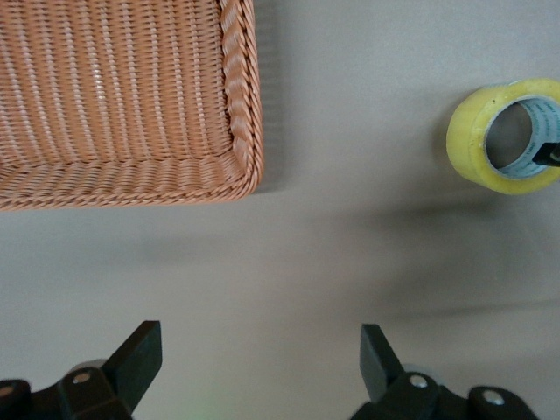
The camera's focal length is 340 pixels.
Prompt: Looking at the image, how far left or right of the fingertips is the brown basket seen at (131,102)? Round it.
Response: left by 15cm

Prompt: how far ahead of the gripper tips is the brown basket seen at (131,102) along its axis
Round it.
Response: 21cm

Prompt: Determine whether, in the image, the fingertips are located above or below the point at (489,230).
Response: below

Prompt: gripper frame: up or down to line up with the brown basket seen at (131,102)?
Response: up

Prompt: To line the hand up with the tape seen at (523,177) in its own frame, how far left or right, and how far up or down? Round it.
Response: right by 26cm / up by 8cm

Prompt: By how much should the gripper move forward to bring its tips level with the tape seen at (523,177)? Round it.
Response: 19cm

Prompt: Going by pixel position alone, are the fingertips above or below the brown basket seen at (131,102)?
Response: below

